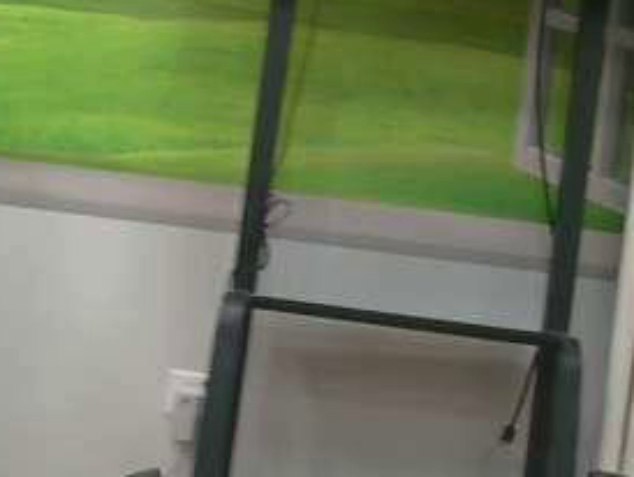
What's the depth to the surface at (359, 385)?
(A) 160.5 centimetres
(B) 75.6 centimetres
A
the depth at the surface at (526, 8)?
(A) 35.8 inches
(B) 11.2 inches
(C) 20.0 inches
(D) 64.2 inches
D
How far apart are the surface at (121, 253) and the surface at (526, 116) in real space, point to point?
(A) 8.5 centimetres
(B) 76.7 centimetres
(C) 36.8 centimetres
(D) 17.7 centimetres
B
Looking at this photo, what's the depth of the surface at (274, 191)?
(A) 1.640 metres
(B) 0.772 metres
A
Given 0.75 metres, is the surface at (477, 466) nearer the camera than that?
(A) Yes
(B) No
B
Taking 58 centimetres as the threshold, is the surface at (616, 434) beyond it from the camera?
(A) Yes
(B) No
A
